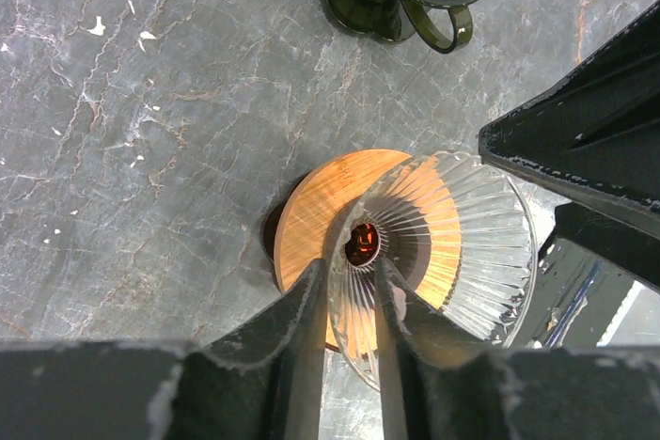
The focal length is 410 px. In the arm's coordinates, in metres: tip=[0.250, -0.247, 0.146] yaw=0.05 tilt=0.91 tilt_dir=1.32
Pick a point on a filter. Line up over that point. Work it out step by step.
Filter: pixel (438, 218)
Where the gripper would land: (281, 238)
Gap right in the picture ≈ 0.059 m
Gap up in the picture ≈ 0.015 m
Picture right, in the arm's axes = (cos(yaw), sin(yaw)) = (cos(0.05), sin(0.05)) = (0.999, 0.050)
Picture up, in the arm's axes = (-sin(yaw), cos(yaw)) = (-0.050, 0.999)
Move = gap right × picture right + gap up × picture up = 0.059 × (0.999, 0.050) + 0.015 × (-0.050, 0.999) = (0.058, 0.018) m
New position = tip + move = (0.250, -0.247) + (0.058, 0.018) = (0.308, -0.229) m
Length of the move = √(0.058² + 0.018²) = 0.061 m
Lined up already (within 0.02 m)? 0.061 ≥ 0.02, so no
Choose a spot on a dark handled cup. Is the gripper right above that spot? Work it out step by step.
Dark handled cup: pixel (383, 12)
Where the gripper would land: (281, 238)
Gap right in the picture ≈ 0.071 m
Gap up in the picture ≈ 0.157 m
Picture right, in the arm's axes = (cos(yaw), sin(yaw)) = (cos(0.05), sin(0.05)) = (0.999, 0.050)
Picture up, in the arm's axes = (-sin(yaw), cos(yaw)) = (-0.050, 0.999)
Move = gap right × picture right + gap up × picture up = 0.071 × (0.999, 0.050) + 0.157 × (-0.050, 0.999) = (0.063, 0.160) m
New position = tip + move = (0.250, -0.247) + (0.063, 0.160) = (0.313, -0.087) m
Length of the move = √(0.063² + 0.160²) = 0.172 m
Lined up (within 0.02 m)? 0.172 ≥ 0.02, so no
